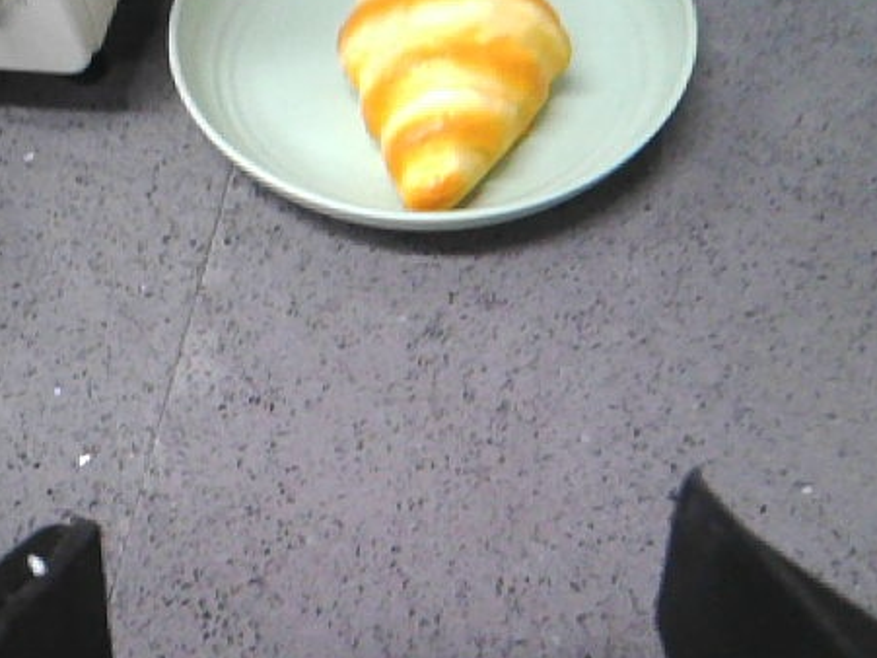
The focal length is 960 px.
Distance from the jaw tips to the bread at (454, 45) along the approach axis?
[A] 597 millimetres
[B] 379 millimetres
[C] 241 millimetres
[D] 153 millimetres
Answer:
C
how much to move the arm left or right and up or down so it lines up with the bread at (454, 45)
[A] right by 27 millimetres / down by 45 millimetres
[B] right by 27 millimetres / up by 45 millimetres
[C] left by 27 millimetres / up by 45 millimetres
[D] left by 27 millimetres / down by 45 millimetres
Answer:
B
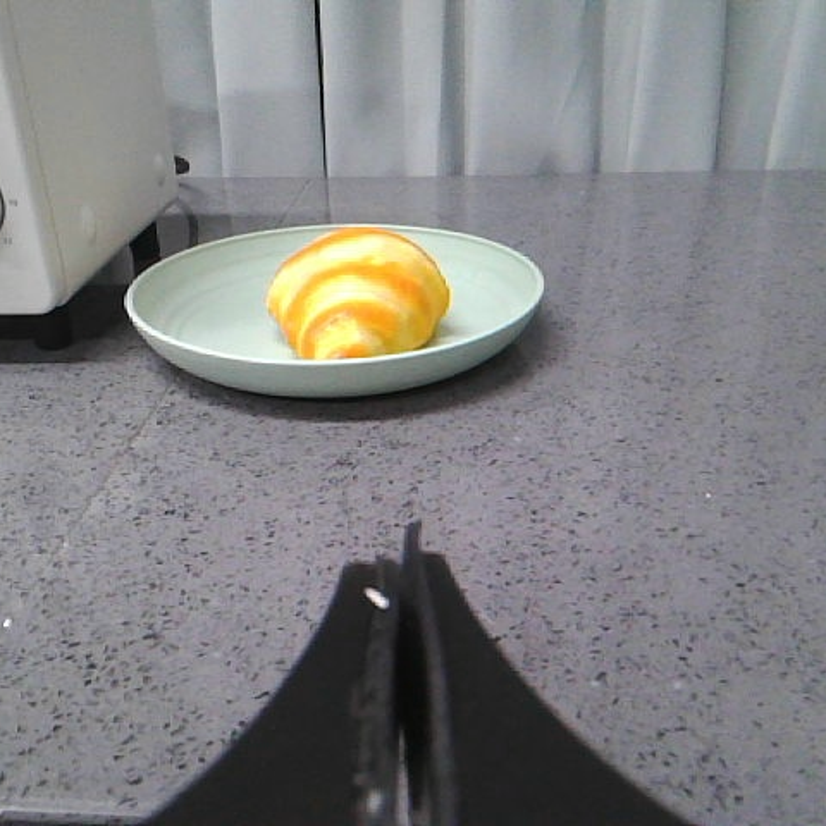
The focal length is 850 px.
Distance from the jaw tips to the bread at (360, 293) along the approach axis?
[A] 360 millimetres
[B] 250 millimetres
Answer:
B
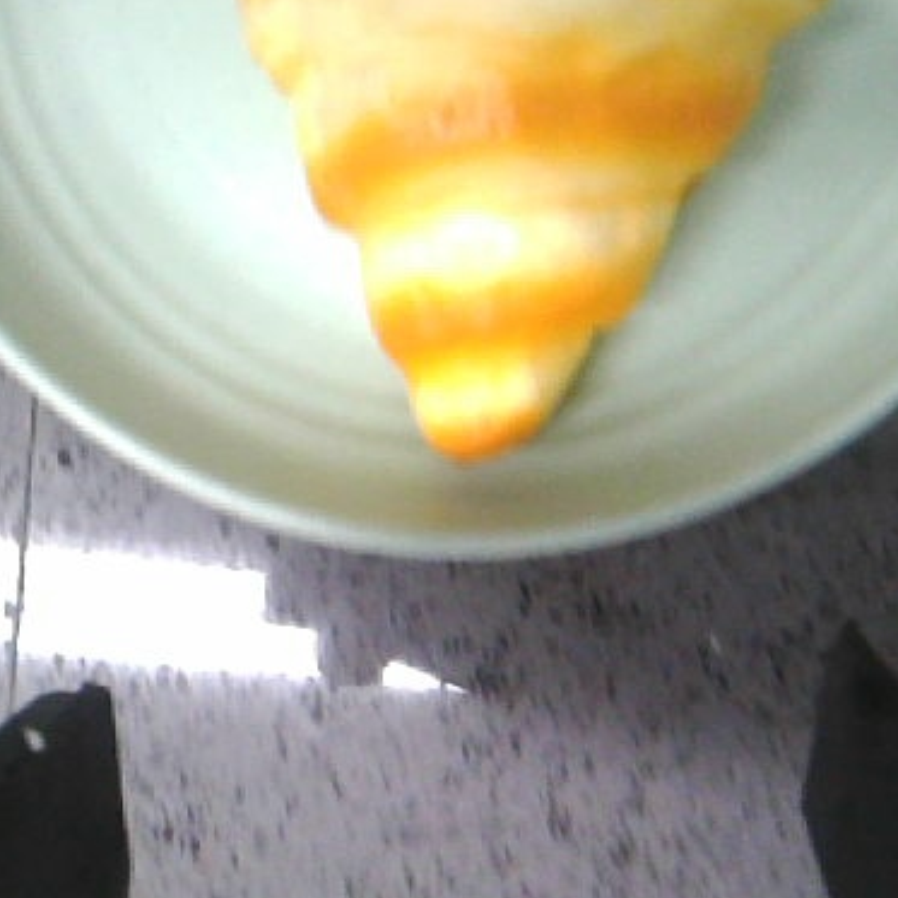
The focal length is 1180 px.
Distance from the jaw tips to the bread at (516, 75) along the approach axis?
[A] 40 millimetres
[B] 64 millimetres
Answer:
B
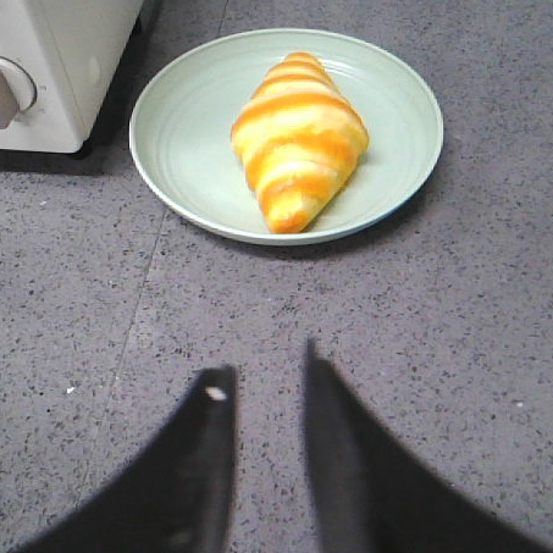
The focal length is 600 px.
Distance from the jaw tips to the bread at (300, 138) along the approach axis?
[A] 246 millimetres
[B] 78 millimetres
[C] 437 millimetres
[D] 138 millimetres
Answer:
A
